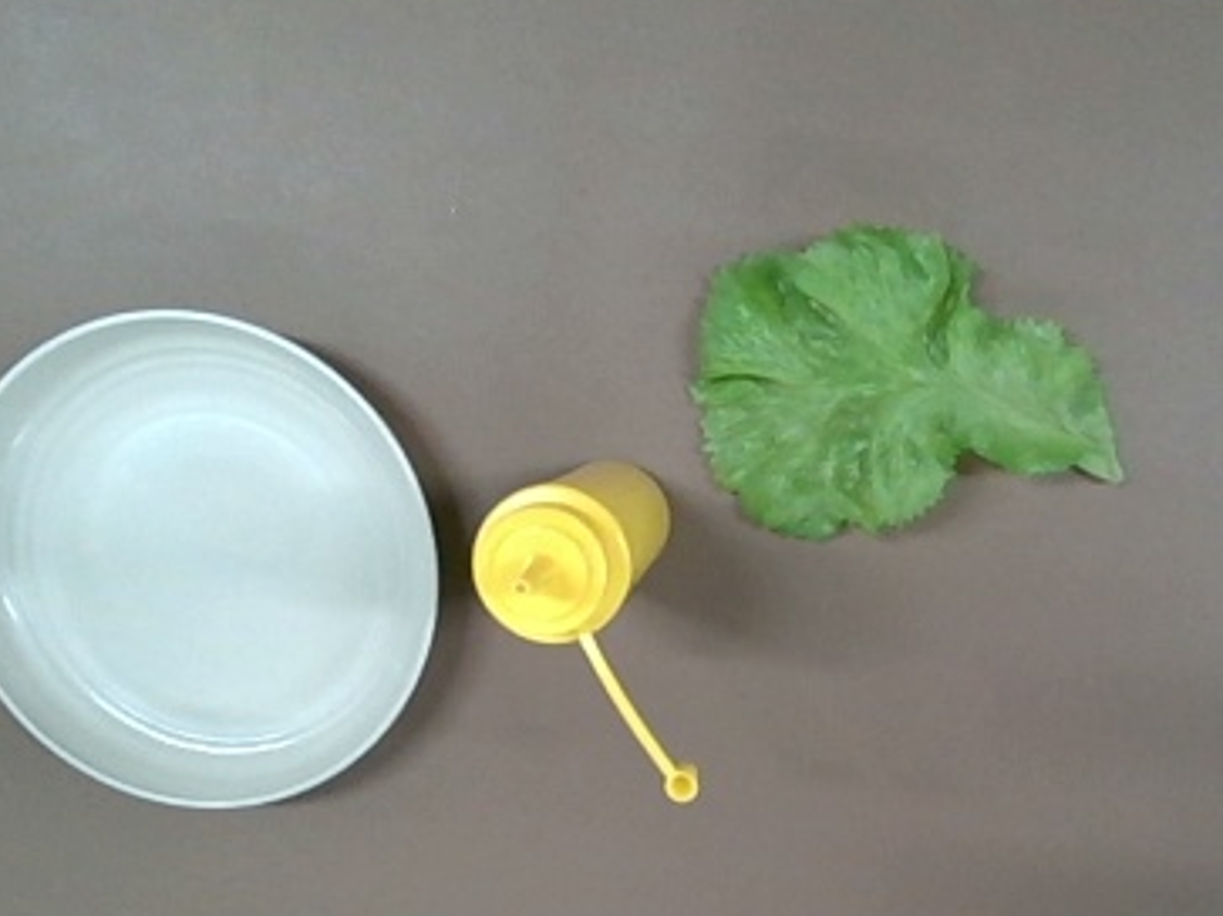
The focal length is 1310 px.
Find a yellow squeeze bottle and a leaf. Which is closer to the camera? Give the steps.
Yellow squeeze bottle: at (564, 547), depth ≈ 37.6 cm
Leaf: at (857, 372), depth ≈ 49.6 cm
Comparison: 37.6 < 49.6
Closer: yellow squeeze bottle
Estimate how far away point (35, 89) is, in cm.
49.7
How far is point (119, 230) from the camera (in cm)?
50.8
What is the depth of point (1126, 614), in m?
0.526
